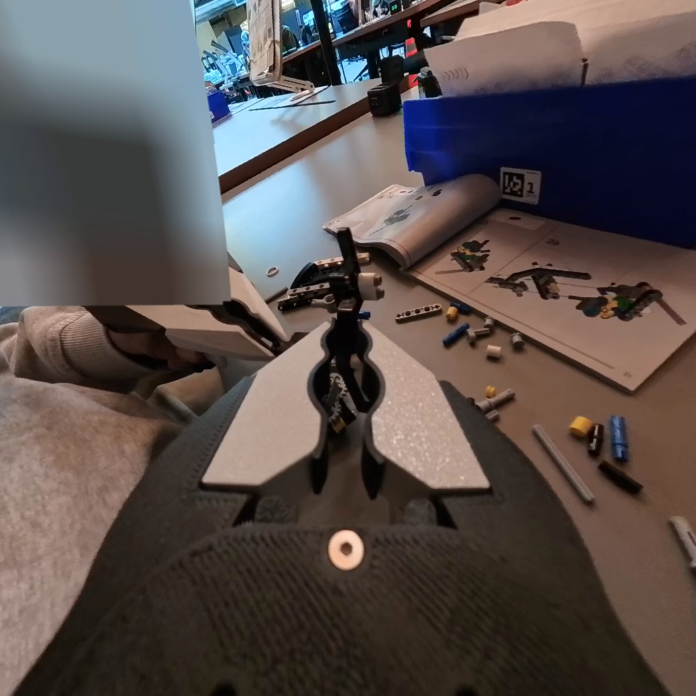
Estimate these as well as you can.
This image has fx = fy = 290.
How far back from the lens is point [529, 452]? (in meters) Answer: 0.157
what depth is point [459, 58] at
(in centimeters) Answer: 23.6
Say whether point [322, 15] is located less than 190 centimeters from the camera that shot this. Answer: Yep
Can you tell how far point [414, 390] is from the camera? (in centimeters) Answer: 9.0
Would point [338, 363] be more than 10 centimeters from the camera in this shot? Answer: Yep
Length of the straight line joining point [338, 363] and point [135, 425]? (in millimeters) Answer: 149
